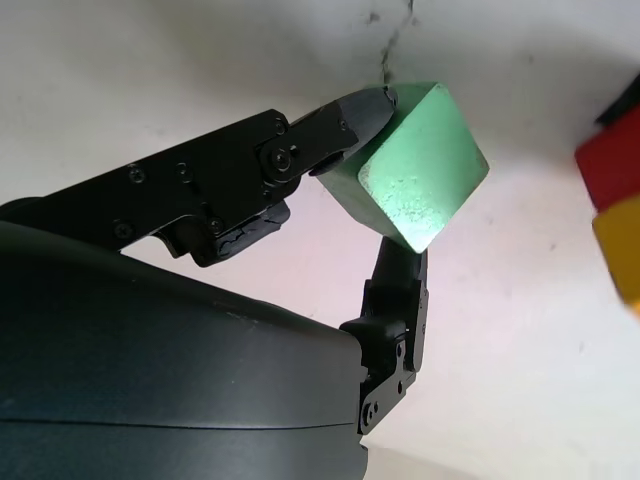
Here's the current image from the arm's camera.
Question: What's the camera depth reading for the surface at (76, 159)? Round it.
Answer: 28 cm

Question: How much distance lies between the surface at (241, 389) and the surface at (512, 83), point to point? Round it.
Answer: 18 cm

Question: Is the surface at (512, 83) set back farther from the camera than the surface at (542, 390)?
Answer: no

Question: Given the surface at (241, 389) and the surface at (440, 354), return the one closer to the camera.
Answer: the surface at (241, 389)

